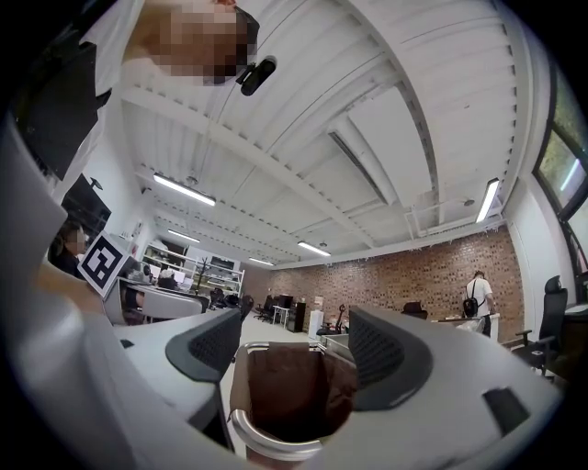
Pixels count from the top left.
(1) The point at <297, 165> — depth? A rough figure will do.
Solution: 6 ft
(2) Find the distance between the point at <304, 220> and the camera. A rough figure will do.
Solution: 11 ft
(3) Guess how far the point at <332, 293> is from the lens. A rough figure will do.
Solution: 14 ft
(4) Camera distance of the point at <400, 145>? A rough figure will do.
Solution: 3 ft
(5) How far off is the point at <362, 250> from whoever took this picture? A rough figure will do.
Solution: 13 ft
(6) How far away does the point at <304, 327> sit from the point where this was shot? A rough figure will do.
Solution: 15 ft
